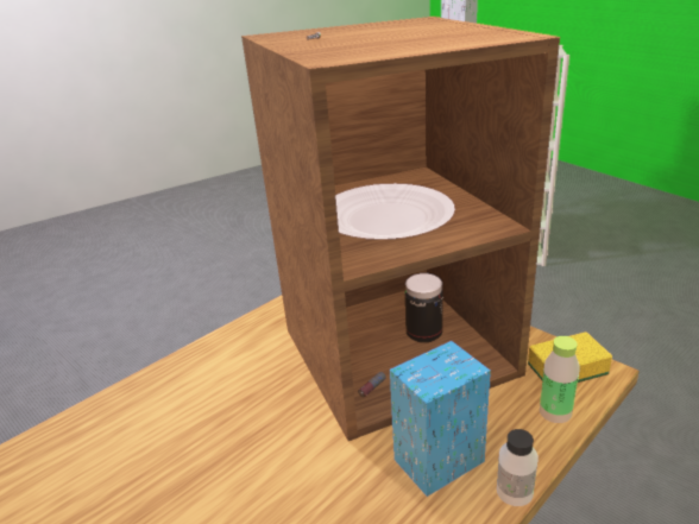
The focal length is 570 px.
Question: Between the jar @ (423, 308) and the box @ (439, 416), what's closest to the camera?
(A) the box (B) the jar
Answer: (A)

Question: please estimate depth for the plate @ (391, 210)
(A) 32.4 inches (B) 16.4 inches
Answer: (A)

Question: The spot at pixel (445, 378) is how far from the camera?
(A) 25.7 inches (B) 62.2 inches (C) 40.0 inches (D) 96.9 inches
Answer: (A)

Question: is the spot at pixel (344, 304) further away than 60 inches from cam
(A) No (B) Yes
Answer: (A)

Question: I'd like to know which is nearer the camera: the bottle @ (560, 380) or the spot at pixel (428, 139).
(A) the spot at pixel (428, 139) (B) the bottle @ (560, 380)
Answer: (B)

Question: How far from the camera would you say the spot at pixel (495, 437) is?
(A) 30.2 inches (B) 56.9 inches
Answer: (A)

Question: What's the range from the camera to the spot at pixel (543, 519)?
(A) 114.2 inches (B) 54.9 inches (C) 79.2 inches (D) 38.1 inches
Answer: (B)

